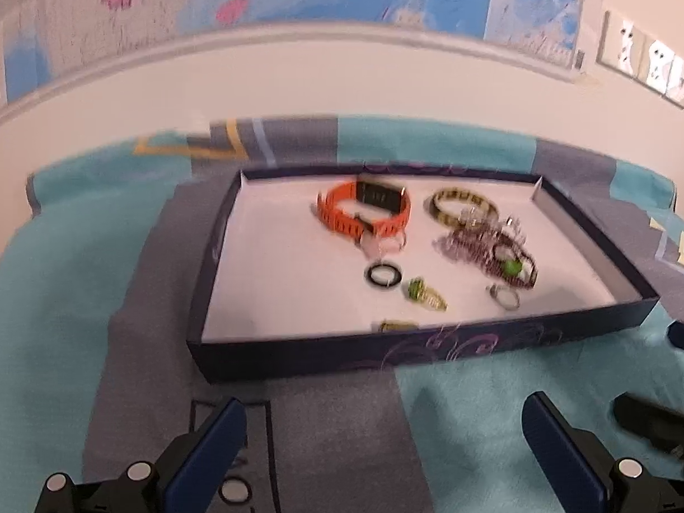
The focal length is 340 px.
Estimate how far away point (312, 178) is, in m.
0.275
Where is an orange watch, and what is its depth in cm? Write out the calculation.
Location: (366, 190)
Edges: (318, 215), (409, 200)
Size in the image = √((409 − 318)² + (215 − 200)²) = 92 px
Physical size ≈ 7.0 cm
Distance from the camera = focal length × physical size ÷ size in the image = 340 × 7.0 ÷ 92 = 25.9 cm
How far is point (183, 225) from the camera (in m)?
0.241
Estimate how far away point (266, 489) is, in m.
0.121
